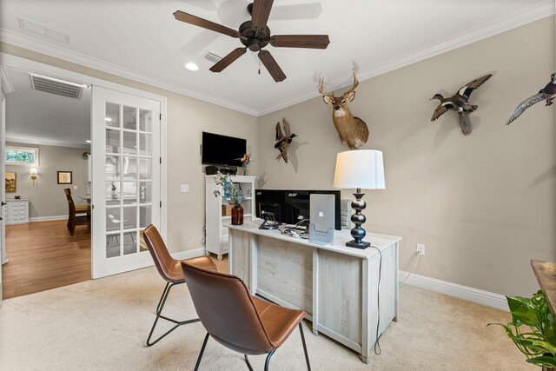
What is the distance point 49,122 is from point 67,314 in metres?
5.60

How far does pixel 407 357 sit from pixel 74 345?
2428mm

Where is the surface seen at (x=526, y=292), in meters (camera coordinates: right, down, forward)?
(2.26, 0.98, 2.02)

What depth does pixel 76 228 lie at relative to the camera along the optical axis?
20.5 feet

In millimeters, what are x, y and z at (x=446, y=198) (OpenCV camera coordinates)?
(1854, 143, 2426)

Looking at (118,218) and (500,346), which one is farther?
(118,218)

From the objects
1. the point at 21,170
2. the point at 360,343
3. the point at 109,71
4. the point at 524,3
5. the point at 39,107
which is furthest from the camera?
the point at 21,170

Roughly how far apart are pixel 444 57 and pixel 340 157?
1.97 m

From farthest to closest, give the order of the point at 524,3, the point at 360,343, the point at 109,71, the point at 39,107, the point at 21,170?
the point at 21,170 → the point at 39,107 → the point at 109,71 → the point at 524,3 → the point at 360,343

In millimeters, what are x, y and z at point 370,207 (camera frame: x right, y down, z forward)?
(1261, 296, 3014)

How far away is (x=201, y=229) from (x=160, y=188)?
96 centimetres

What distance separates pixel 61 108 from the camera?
14.5 ft

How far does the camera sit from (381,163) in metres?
1.63

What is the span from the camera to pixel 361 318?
1515 millimetres

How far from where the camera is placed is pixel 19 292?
2.43 meters

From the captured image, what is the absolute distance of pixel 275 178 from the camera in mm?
4312

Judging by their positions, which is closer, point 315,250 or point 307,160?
point 315,250

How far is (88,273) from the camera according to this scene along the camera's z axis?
2.99 metres

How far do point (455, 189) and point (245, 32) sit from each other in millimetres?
2608

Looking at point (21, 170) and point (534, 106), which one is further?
point (21, 170)

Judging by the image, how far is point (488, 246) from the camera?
219cm

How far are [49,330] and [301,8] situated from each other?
3.47 m

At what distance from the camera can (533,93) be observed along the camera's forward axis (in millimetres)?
1980
